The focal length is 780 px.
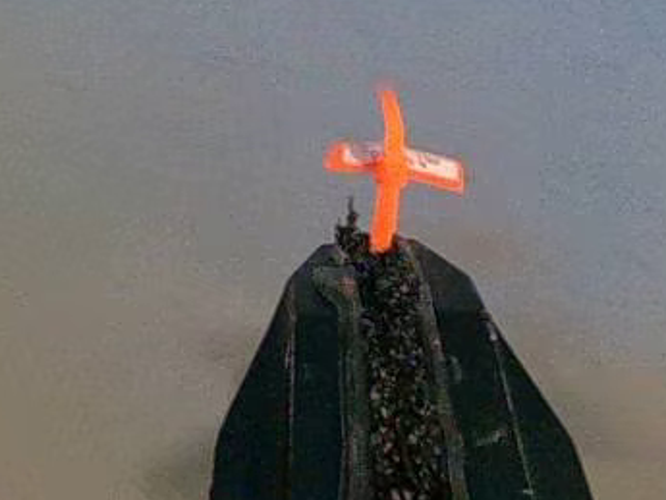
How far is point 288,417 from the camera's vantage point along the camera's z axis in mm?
78

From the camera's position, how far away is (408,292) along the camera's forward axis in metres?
0.10

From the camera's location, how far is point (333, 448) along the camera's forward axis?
0.246 feet

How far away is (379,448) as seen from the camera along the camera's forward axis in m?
0.08

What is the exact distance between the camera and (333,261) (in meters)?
0.10

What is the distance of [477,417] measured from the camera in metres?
0.08

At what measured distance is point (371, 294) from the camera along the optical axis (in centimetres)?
9.5

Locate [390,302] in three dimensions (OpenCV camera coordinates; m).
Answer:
(0.007, 0.006, 0.093)

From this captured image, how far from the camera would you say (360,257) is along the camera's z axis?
0.10 m

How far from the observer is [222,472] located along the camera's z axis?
0.08 m

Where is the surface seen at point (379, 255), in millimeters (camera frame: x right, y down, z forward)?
(6, 1, 104)
